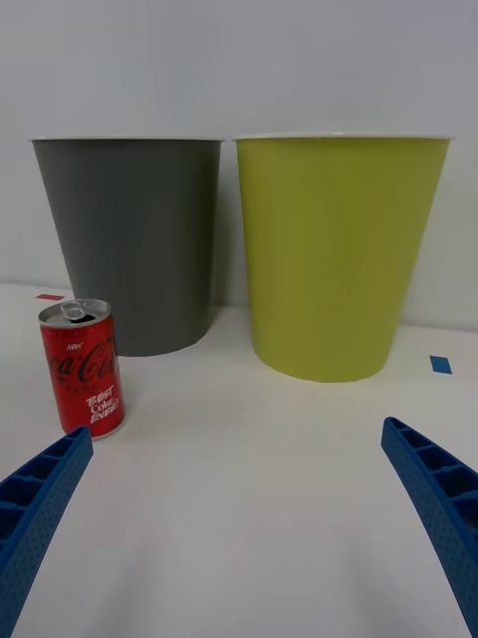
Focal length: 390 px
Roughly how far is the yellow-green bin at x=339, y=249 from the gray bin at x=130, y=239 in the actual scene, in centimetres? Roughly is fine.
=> 20
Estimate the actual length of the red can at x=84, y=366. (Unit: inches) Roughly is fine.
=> 4
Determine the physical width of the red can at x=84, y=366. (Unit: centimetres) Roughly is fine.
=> 5
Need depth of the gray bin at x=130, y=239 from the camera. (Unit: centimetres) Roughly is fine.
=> 38
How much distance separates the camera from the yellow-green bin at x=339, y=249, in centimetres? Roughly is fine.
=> 33
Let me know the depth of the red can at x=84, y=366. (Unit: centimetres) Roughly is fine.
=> 28
